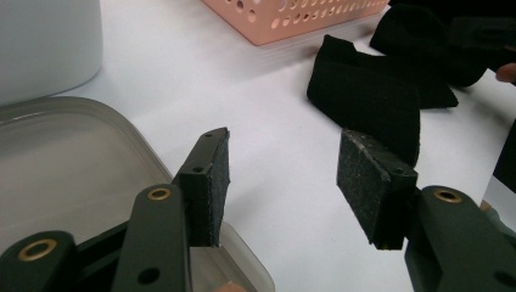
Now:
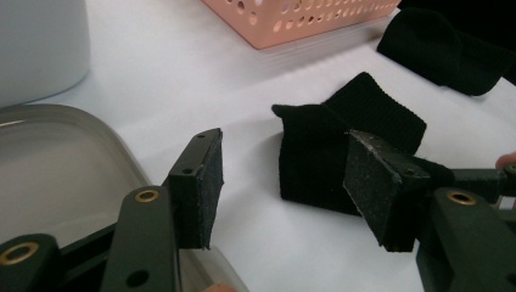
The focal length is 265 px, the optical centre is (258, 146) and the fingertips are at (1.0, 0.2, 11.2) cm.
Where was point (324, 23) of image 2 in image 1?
[318, 20]
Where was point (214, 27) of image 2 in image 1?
[215, 25]
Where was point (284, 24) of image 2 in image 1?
[281, 22]
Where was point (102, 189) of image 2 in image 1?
[123, 175]
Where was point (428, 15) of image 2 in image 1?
[417, 10]
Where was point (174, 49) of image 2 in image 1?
[178, 46]
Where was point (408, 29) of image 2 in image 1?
[398, 25]
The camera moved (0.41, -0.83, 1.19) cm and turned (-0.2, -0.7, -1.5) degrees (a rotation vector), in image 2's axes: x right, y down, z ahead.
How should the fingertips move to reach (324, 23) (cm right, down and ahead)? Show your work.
In image 1: (318, 20)
Lens distortion: small
Without the rotation = (318, 20) rotated by (0.2, 0.7, 1.5) degrees = (325, 20)
Disparity in y = 20 - 23 = -3 px, too small to triangulate
Depth: about 25.7 cm
Right of the camera = (x - centre x) * depth / focal length = (324 - 258) * 25.7 / 265 = 6.4 cm
Down from the camera = (y - centre y) * depth / focal length = (23 - 146) * 25.7 / 265 = -11.9 cm
From the fingertips = (right, down, depth) - fingertips = (6.4, -11.9, 25.7) - (1.0, 0.2, 11.2) = (5.4, -12.1, 14.5) cm
Between the fingers? no
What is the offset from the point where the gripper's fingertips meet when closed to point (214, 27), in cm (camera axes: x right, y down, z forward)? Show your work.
In image 1: (215, 25)
Lens distortion: small
Without the rotation = (215, 25) rotated by (0.2, 0.7, 1.5) degrees = (221, 23)
Disparity in x = 221 - 214 = 7 px, too small to triangulate
Depth: about 22.2 cm
Right of the camera = (x - centre x) * depth / focal length = (214 - 258) * 22.2 / 265 = -3.7 cm
Down from the camera = (y - centre y) * depth / focal length = (27 - 146) * 22.2 / 265 = -10.0 cm
From the fingertips = (right, down, depth) - fingertips = (-3.7, -10.0, 22.2) - (1.0, 0.2, 11.2) = (-4.7, -10.2, 11.0) cm
Between the fingers? no
